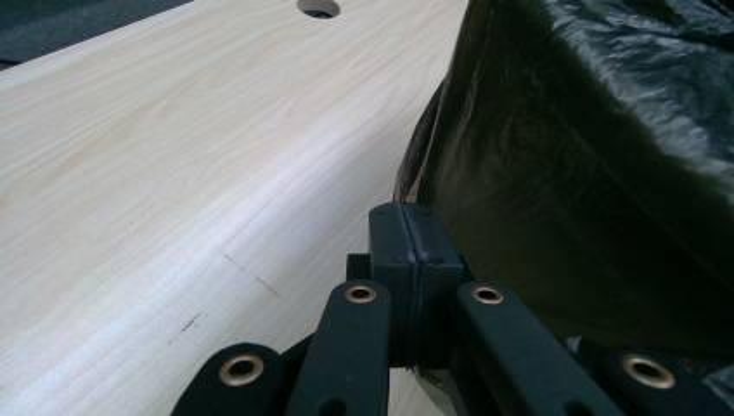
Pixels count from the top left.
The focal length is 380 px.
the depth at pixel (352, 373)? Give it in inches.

The distance from the camera to pixel (352, 373) is 2.1 inches.

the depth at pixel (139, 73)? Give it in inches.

The distance from the camera to pixel (139, 73) is 12.4 inches.

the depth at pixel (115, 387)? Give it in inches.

The distance from the camera to pixel (115, 387) is 7.5 inches.

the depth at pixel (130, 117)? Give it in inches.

The distance from the camera to pixel (130, 117) is 11.4 inches.

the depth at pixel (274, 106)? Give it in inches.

The distance from the camera to pixel (274, 106) is 12.8 inches.

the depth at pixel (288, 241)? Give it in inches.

The distance from the camera to pixel (288, 241) is 10.0 inches.

